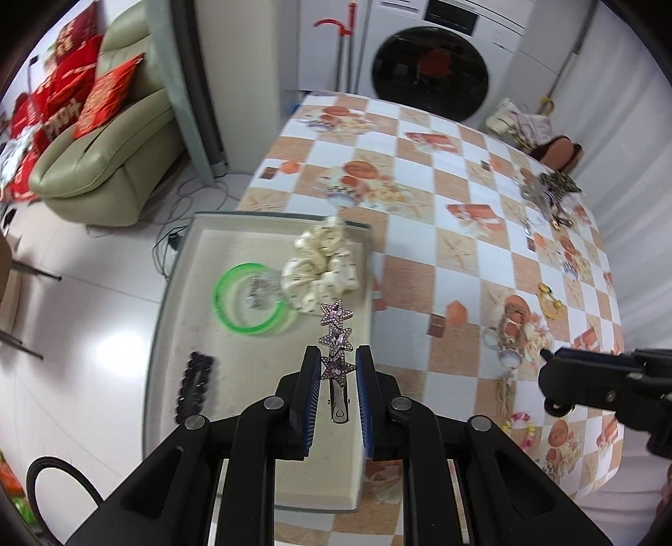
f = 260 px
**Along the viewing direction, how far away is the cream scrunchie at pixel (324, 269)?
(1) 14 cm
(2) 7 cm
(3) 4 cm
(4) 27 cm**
4

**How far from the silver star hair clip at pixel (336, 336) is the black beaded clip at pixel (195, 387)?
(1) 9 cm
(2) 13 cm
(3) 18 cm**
3

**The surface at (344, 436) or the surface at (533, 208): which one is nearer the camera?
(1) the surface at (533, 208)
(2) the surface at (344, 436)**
2

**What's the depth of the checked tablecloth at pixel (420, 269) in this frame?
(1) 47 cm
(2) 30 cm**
2

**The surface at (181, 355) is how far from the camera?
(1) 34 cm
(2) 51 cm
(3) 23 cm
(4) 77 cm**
3

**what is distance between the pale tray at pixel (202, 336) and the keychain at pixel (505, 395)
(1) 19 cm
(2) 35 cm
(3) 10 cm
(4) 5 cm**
2

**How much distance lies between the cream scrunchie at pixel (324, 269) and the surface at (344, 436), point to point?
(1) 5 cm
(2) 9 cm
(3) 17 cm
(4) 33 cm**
3

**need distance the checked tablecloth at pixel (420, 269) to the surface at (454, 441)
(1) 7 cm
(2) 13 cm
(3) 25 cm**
3

